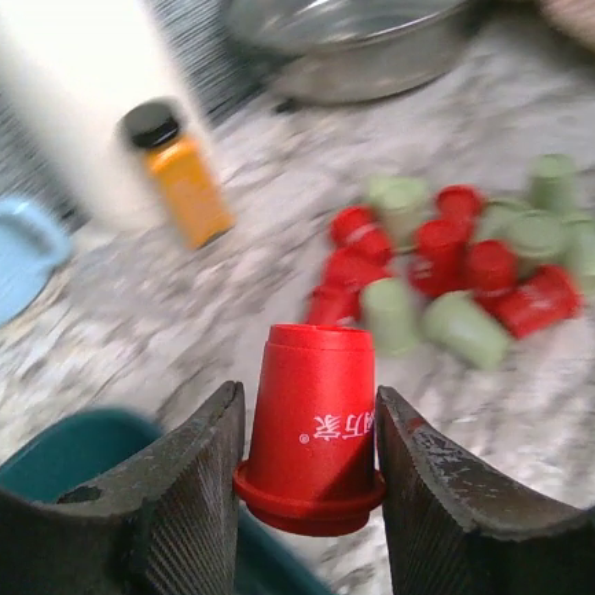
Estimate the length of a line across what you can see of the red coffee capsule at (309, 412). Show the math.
Real span ≈ 4.4 cm
Endpoints: (309, 324), (309, 535)
Span in the image = 535 − 324 = 211 px
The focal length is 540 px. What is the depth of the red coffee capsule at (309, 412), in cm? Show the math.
Distance from the camera = focal length × real span / span in the image = 540 × 4.4 / 211 = 11.3 cm
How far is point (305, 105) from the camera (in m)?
0.534
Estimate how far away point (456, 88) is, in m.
0.498
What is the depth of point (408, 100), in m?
0.501
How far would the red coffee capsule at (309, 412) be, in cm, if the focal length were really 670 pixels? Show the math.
Distance from the camera = focal length × real span / span in the image = 670 × 4.4 / 211 = 14.0 cm
